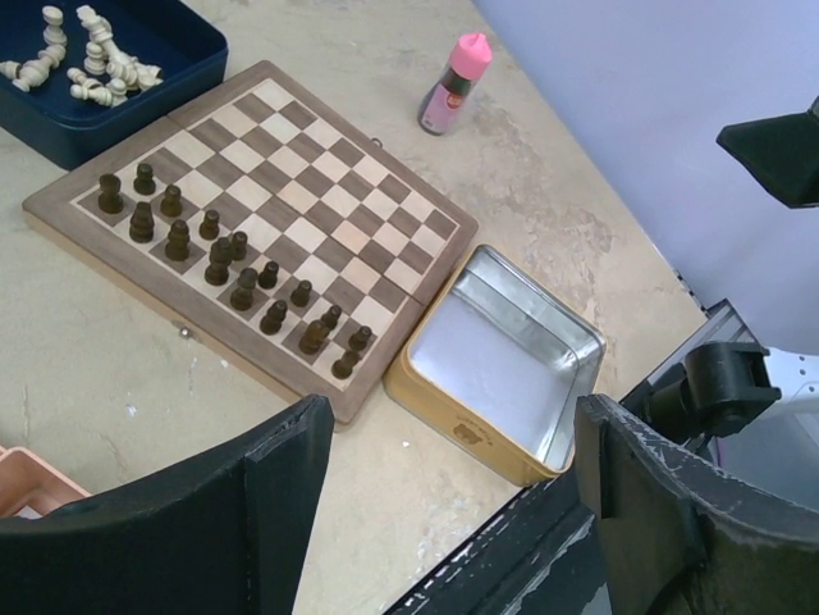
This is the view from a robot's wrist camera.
**Question:** How far left or right should I steer the arm to line up with the dark blue box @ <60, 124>, in cm? Roughly is fine. Return JSON. Use signs: + is right.
**Answer:** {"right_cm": -31}

**Question:** How far left or right should I steer the arm to line up with the dark brown pawn @ <143, 214>, in cm? Roughly is fine. Return JSON. Count right as positive.
**Answer:** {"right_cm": -25}

**Question:** How far is the dark blue box beyond where the jaws currently end, along the gripper axis, in cm? Roughly is fine. Return JSON.
**Answer:** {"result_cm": 30}

**Question:** Range to the dark brown pawn @ <143, 214>, in cm? Roughly is fine. Return JSON.
**Answer:** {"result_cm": 41}

